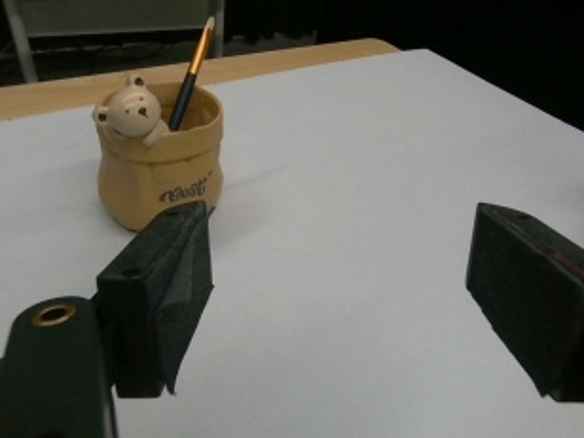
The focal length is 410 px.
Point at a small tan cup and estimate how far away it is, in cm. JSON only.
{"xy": [158, 177], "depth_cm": 25.3}
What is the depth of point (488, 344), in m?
0.26
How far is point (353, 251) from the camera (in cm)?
30.4
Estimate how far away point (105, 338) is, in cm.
6.3
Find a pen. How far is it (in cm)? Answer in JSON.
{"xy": [188, 82], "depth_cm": 28.3}
